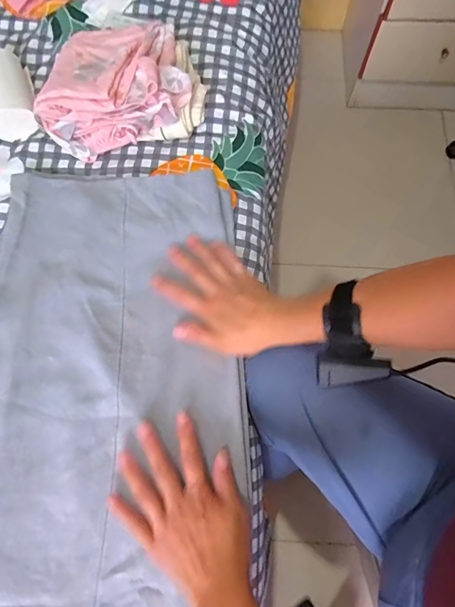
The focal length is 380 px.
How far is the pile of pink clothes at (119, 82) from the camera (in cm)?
51.6
